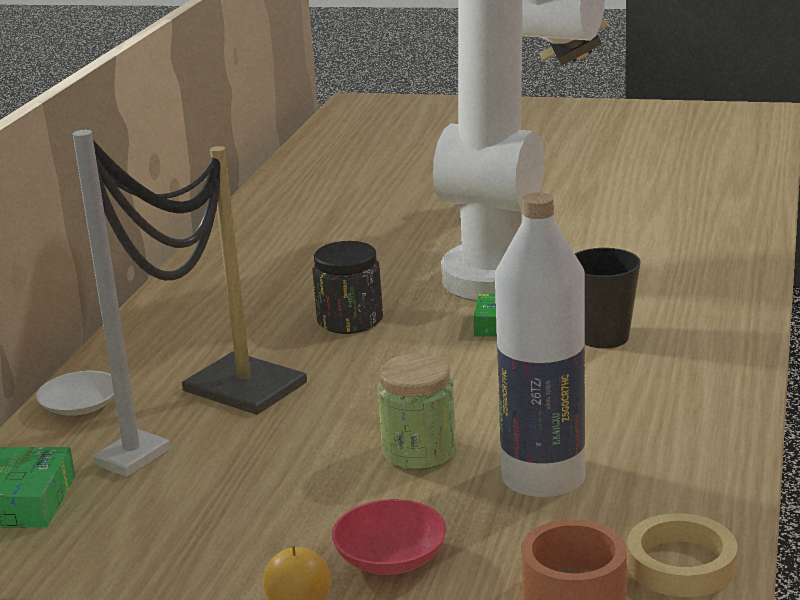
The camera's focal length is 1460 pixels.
Is pixel [377, 361] located more distant from the camera compared to the bottle at [541, 356]? (yes/no)
=> Yes
please estimate depth for pixel [667, 345]
Measure in feet. Leave out the unit.
=> 6
What distance separates pixel [475, 346] from the camera? Measure in feet. Leave out the unit.
=> 6
Which of the jar at [347, 287] and the bowl at [389, 536] is at the greater distance from the camera?
=> jar
